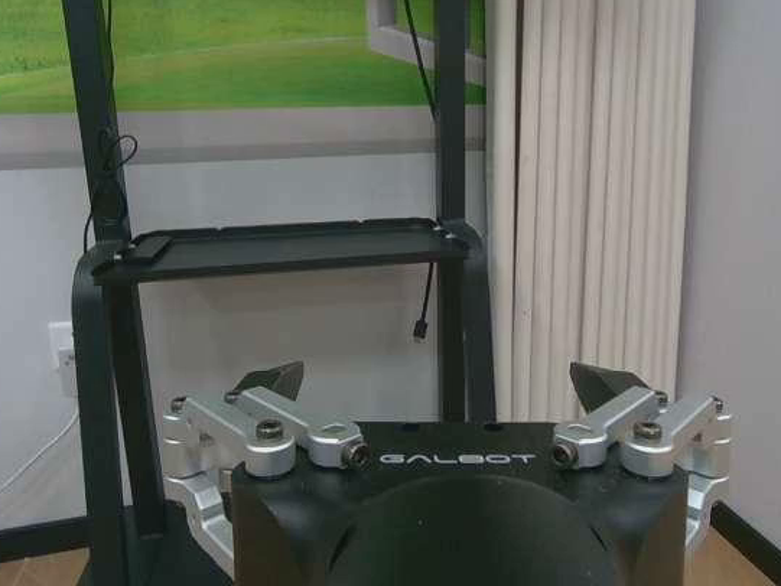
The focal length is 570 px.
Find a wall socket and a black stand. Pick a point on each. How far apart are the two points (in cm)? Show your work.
Wall socket: pixel (59, 329), depth ≈ 94.6 cm
Black stand: pixel (139, 543), depth ≈ 92.2 cm
Gap across the image ≈ 37.7 cm
Depth gap = 94.6 - 92.2 = 2.4 cm
Distance = √(gap across the image² + depth gap²) = √(37.7² + 2.4²) = 37.8 cm
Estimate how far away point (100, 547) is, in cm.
73.0
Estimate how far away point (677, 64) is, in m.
0.962
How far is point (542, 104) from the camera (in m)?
0.924
